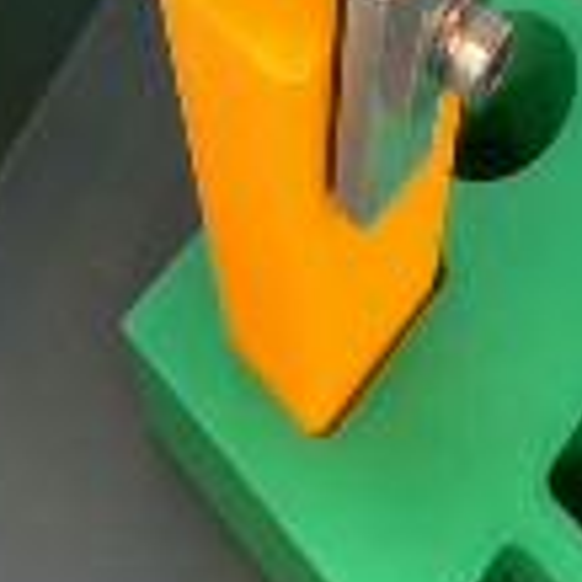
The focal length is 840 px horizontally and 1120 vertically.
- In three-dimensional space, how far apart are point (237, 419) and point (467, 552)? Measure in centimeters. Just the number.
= 5.9
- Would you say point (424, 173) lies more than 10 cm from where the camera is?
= yes
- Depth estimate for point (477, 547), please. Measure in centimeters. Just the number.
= 19.3
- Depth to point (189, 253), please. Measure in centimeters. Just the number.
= 22.1
